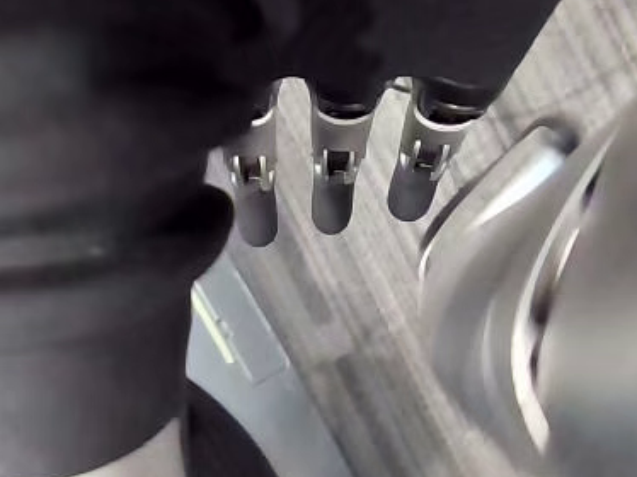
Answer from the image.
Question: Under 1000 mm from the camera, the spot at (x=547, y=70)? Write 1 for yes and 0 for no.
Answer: 1

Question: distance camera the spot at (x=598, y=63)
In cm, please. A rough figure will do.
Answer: 54 cm.

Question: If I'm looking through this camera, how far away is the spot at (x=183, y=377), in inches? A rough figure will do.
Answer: 3 in.

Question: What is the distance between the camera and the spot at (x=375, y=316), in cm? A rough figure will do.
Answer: The depth is 66 cm.

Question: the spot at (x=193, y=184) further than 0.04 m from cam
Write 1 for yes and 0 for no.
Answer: 1

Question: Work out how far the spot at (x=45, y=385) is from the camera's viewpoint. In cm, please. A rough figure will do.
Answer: It's 5 cm away.

